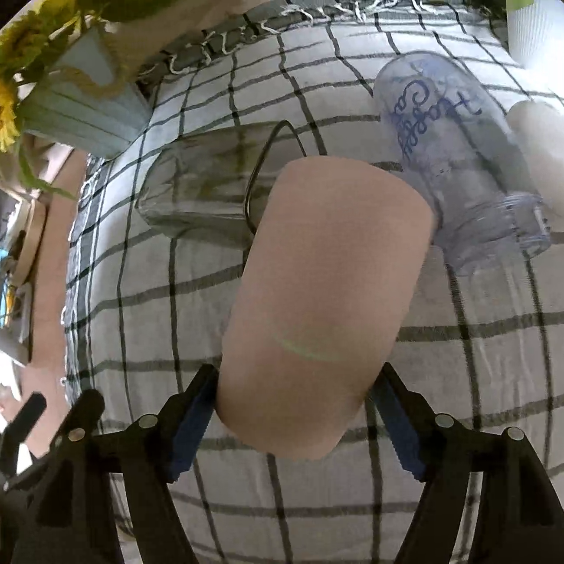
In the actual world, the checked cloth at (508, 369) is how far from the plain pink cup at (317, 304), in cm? 12cm or so.
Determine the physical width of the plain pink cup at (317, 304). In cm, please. 6cm wide.
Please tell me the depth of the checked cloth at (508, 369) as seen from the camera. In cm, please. 11cm.
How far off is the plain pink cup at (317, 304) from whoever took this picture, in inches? The depth is 3in.
